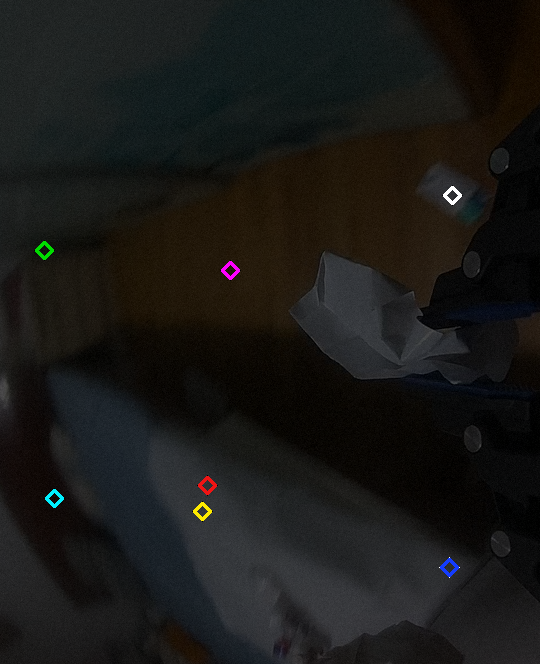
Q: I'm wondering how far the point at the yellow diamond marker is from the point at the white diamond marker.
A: Approx. 0.818 metres.
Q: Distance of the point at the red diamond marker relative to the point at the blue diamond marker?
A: Approx. 0.417 metres.
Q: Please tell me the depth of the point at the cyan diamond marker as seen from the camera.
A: Approx. 1.614 metres.
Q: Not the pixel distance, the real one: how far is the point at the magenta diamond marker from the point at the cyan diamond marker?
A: Approx. 1.757 metres.
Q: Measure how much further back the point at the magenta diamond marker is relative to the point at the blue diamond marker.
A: Approx. 0.837 metres.
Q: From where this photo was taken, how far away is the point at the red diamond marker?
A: Approx. 0.559 metres.
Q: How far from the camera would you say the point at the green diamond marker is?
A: Approx. 1.479 metres.
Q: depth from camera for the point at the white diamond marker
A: Approx. 0.634 metres.
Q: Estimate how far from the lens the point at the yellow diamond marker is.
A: Approx. 0.558 metres.
